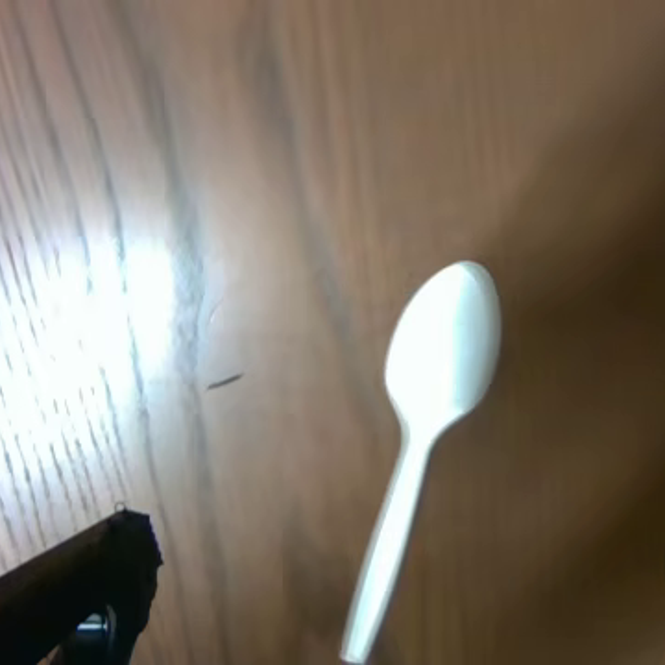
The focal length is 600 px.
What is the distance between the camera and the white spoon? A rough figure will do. approximately 0.22 m
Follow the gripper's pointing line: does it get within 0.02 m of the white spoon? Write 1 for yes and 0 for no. 0
